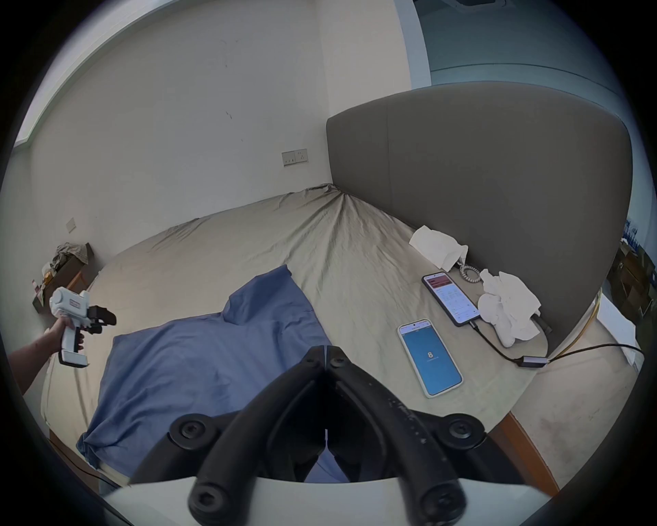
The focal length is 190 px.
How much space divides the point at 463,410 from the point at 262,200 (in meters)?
1.43

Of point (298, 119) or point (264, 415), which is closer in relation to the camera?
point (264, 415)

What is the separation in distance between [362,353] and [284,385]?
28.7cm

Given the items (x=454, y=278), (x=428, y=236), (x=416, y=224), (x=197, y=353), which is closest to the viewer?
(x=197, y=353)

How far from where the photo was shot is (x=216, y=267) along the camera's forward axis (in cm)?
60.9

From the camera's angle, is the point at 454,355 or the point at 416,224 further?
the point at 416,224

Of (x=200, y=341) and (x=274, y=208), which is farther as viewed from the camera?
(x=274, y=208)

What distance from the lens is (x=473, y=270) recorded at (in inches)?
17.41

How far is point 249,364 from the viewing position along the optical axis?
0.31 m

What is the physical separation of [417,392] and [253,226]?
2.938 feet

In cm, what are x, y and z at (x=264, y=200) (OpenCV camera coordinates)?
(-45.6, -44.7, 127.9)

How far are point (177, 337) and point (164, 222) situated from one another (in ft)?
3.98

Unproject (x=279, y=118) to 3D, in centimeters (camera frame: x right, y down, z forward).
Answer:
(-33.0, -96.7, 103.3)

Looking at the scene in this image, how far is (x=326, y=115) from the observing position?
110.9 cm

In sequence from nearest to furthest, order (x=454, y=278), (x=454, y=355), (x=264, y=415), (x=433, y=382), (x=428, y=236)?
1. (x=264, y=415)
2. (x=433, y=382)
3. (x=454, y=355)
4. (x=454, y=278)
5. (x=428, y=236)

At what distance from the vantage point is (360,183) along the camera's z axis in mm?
940

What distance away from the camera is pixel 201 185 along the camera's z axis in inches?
42.50

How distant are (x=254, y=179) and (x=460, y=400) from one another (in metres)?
1.46

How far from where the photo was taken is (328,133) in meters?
1.12

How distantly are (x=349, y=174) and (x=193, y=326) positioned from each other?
1.03 meters

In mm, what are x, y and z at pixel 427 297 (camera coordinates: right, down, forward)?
(229, 78, 410)

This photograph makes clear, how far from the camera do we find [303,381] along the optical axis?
7.3 cm

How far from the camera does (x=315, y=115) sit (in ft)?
3.58
